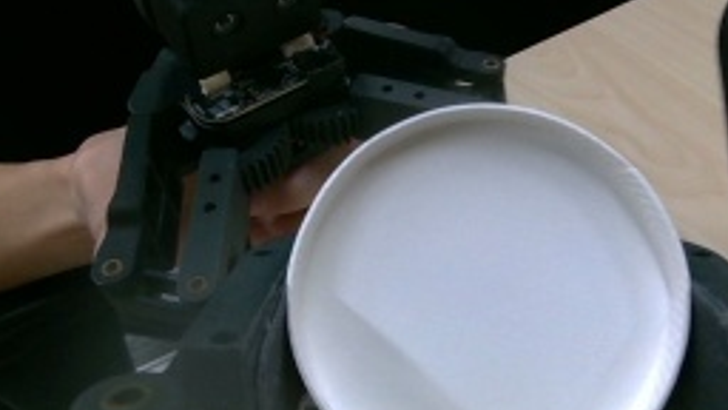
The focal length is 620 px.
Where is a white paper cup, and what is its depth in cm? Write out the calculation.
Location: (490, 269)
Opposite edges: (288, 303), (686, 303)
Size in pixels = 686 - 288 = 398 px
True size ~ 5.2 cm
Depth = focal length * true size / size in pixels = 620 * 5.2 / 398 = 8.1 cm
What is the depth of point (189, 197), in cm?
18.0
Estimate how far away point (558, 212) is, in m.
0.084
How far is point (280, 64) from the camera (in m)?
0.180
